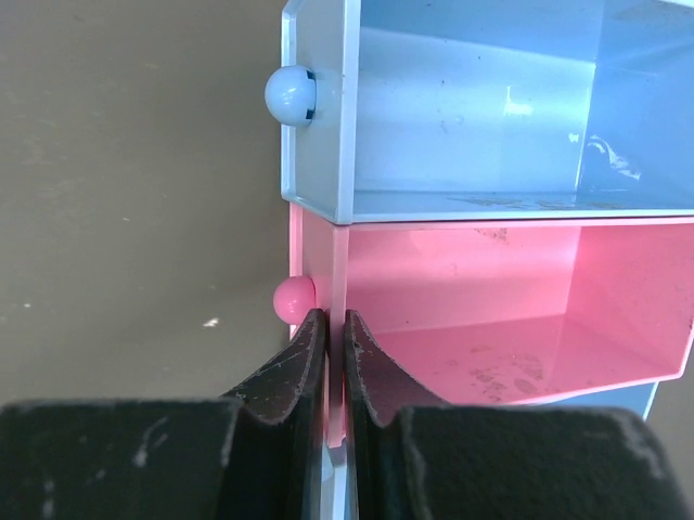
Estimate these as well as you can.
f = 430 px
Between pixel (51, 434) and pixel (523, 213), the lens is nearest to pixel (51, 434).
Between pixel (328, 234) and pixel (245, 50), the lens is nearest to pixel (328, 234).
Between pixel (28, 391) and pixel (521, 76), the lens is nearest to pixel (28, 391).
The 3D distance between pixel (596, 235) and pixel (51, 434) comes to 25.9 cm.
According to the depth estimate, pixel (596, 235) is 23.3 cm from the camera.
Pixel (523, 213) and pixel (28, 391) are 20.3 cm apart.
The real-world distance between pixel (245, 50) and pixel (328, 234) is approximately 8.8 cm.
